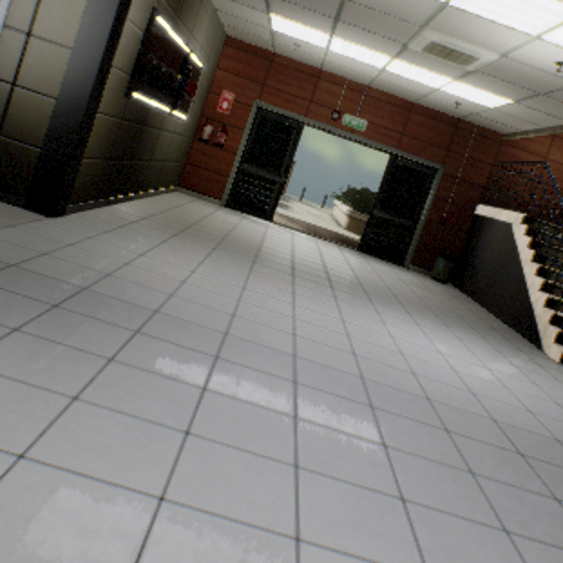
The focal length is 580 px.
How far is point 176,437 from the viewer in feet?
8.46

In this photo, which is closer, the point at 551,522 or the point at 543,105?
the point at 551,522

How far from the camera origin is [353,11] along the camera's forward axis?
267 inches

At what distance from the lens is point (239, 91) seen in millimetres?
11420

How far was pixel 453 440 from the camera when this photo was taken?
11.7 ft

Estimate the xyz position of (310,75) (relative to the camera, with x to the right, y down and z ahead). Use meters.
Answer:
(0.61, -4.21, 11.32)

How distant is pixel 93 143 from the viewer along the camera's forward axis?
614cm

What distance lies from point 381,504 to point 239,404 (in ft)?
2.86

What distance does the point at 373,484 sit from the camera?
2733 mm

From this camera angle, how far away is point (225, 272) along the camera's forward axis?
5.97 m

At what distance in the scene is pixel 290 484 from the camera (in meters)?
2.51

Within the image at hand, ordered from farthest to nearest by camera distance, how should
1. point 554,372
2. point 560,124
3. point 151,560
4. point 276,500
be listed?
point 560,124
point 554,372
point 276,500
point 151,560

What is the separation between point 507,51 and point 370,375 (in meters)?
4.36

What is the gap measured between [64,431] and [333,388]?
72.1 inches

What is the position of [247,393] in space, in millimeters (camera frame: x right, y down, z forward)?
(-174, 588, 3245)

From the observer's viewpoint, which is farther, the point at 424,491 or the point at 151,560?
the point at 424,491

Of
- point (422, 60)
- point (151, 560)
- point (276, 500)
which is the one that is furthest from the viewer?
point (422, 60)

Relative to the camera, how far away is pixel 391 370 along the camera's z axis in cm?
456

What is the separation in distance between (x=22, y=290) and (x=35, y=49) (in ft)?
9.86

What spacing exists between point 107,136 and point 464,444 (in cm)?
498

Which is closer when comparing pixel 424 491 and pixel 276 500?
pixel 276 500

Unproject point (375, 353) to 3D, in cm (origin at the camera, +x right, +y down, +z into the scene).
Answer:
(80, 58, 486)

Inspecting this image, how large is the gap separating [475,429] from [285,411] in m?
1.46
